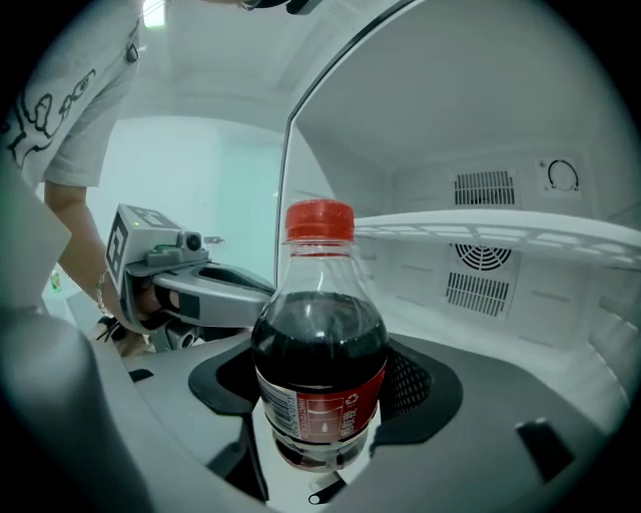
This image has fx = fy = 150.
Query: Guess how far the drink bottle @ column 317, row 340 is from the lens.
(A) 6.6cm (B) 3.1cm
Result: A
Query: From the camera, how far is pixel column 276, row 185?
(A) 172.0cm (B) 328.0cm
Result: A
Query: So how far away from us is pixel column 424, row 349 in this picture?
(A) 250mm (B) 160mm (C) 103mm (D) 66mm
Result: D
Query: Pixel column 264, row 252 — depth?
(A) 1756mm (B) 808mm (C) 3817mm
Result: A
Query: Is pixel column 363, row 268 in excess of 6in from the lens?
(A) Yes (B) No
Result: A
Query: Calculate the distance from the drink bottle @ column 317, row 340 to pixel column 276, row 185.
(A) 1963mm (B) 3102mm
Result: A
